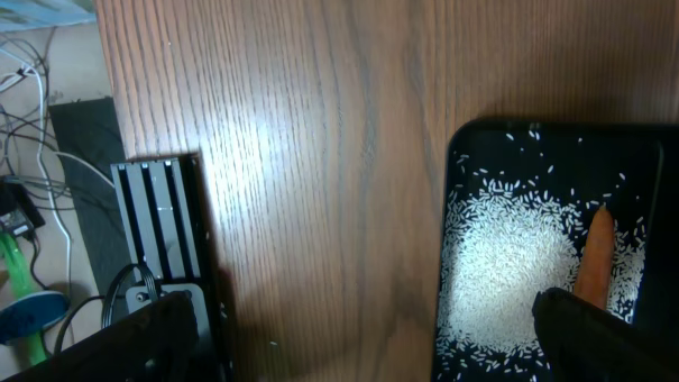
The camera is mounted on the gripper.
Quick one: fingertip distance to the black mount seen at (168, 236)? A rough figure will do. Don't use digits. Answer: twenty-seven centimetres
Quick one: fingertip distance to the black tray seen at (459, 202)? A rough figure will do. Don't use digits. Answer: twenty-two centimetres
